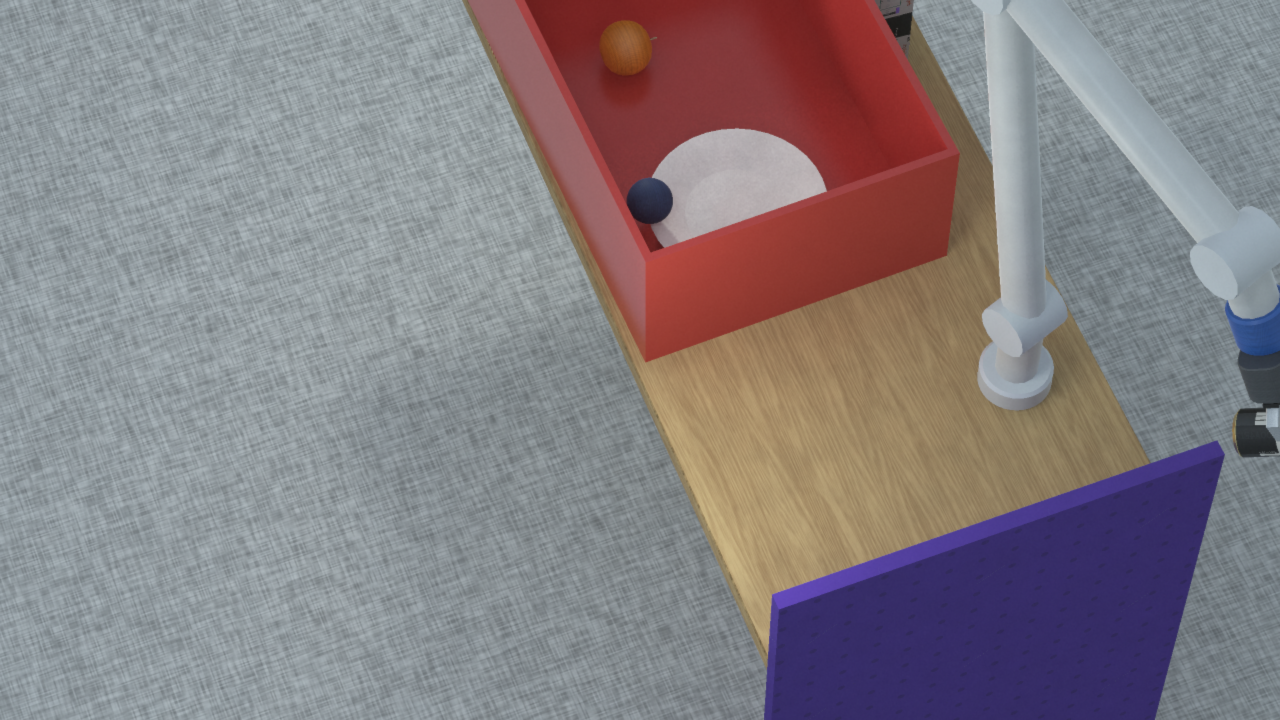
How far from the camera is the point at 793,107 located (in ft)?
15.501

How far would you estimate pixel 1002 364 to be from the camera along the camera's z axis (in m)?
4.457

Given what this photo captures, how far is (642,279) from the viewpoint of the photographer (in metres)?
4.390

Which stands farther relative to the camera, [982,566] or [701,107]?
[701,107]

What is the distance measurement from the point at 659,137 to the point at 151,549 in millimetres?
977

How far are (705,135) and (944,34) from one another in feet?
3.332

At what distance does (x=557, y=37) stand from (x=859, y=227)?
541 millimetres

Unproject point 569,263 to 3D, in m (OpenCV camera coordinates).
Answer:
(-0.101, -0.138, 5.382)

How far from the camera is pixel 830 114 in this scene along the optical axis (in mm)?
4719

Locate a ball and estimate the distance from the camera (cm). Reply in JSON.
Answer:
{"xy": [650, 200], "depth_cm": 455.9}

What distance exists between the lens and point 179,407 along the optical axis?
5.256 meters

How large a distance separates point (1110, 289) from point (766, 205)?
34.92 inches

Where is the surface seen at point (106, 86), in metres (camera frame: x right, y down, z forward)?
(-0.785, -0.403, 5.544)

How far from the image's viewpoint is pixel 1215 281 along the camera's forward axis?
12.694ft

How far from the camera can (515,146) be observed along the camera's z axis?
548.9 cm

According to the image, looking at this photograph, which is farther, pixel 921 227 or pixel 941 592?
pixel 921 227

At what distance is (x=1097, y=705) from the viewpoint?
4694 mm

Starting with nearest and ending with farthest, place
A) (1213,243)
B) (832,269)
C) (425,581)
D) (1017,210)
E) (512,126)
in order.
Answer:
(1213,243) < (1017,210) < (832,269) < (425,581) < (512,126)
